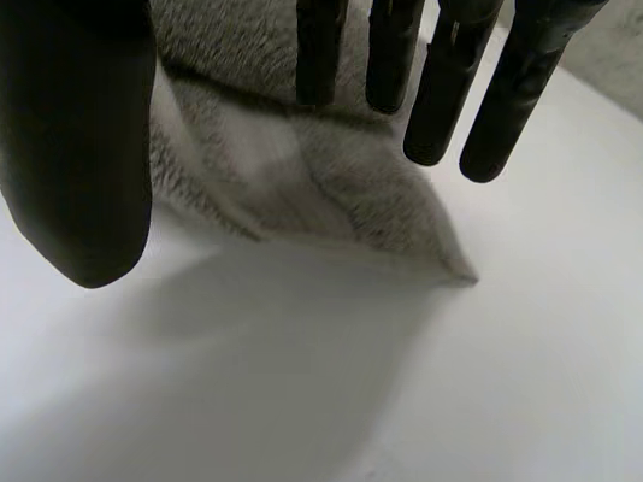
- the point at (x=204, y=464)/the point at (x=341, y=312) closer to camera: point at (x=204, y=464)
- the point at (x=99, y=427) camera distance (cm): 12.6
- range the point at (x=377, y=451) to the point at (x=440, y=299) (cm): 7.0
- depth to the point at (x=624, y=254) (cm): 29.2
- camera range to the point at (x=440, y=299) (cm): 19.5
